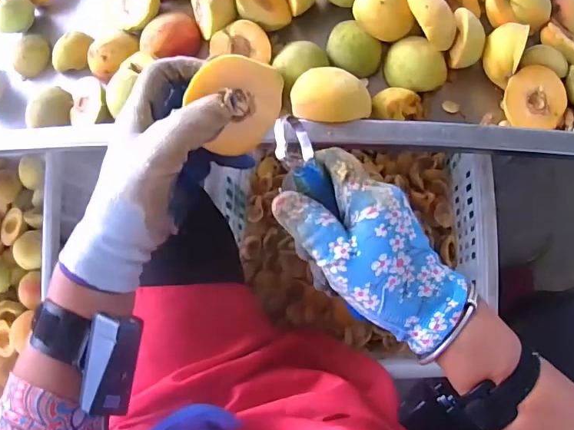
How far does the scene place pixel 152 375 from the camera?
0.433 meters

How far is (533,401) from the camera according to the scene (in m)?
0.258

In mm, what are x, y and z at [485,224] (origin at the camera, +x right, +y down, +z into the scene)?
(242, 12, 538)

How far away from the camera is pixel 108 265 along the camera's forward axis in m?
0.300

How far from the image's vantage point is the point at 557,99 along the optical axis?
0.378 meters

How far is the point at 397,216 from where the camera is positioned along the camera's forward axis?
273 mm

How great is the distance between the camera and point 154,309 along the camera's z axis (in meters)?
0.435

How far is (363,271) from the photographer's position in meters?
0.267

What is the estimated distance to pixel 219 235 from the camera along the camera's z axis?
50.7cm

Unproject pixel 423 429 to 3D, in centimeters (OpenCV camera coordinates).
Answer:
(10.6, 15.6, 31.2)

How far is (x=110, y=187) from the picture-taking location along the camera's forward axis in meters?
0.290
